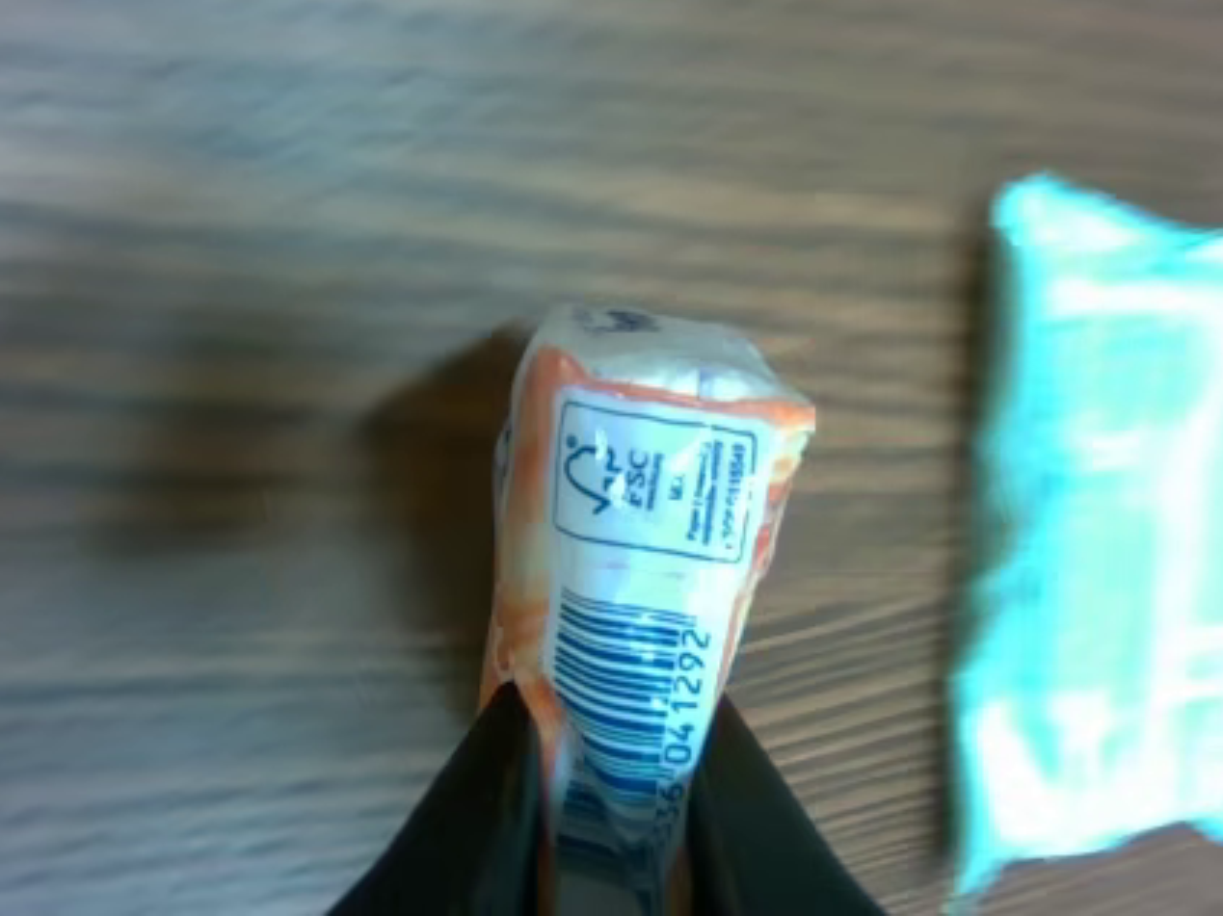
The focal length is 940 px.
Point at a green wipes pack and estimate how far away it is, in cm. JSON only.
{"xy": [1186, 339], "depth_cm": 16.3}
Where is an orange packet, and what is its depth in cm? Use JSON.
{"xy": [660, 429], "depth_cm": 7.4}
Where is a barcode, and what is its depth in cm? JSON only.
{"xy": [634, 683], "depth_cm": 7.6}
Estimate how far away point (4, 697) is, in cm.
11.9
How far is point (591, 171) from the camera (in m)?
0.14
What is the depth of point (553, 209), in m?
0.14
